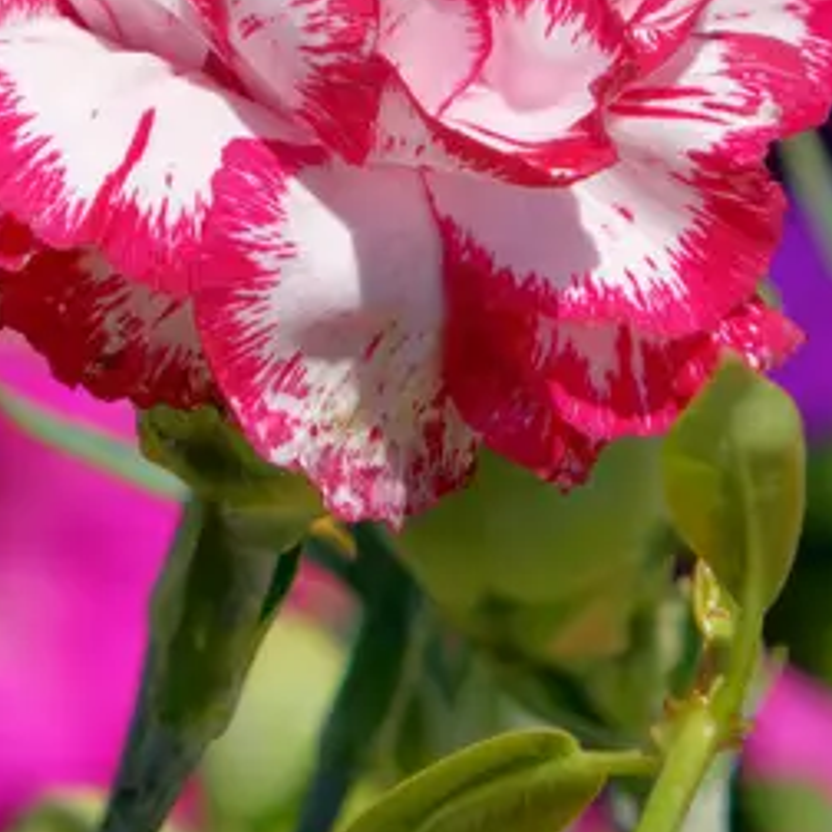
Depth-wise, how much farther is the green stem at (x=325, y=787) than the white petal with red streaks at (x=335, y=331)? Answer in inches. Return JSON.
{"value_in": 1.8}

How far does the camera sit from the red and white carnation flower at (x=315, y=74)? Answer in inches. Return JSON.
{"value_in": 10.3}

Determine whether the point at (x=523, y=761) is positioned at a distance of less than 30 inches from the camera. Return JSON.
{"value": true}

Report the depth value at the point at (x=483, y=8). Answer in inches. Return JSON.
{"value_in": 10.4}

